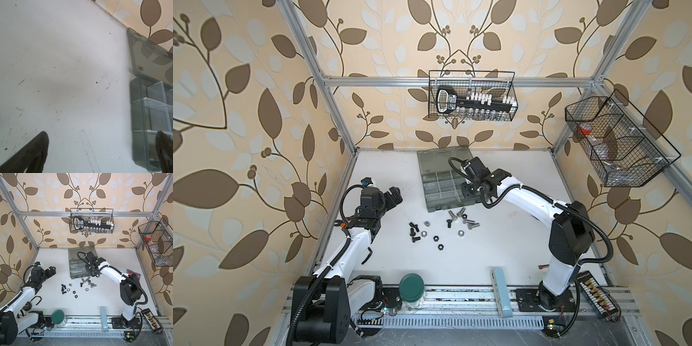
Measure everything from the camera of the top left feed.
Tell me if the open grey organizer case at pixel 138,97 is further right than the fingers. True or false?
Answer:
True
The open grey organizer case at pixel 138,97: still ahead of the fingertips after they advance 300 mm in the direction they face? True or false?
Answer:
False
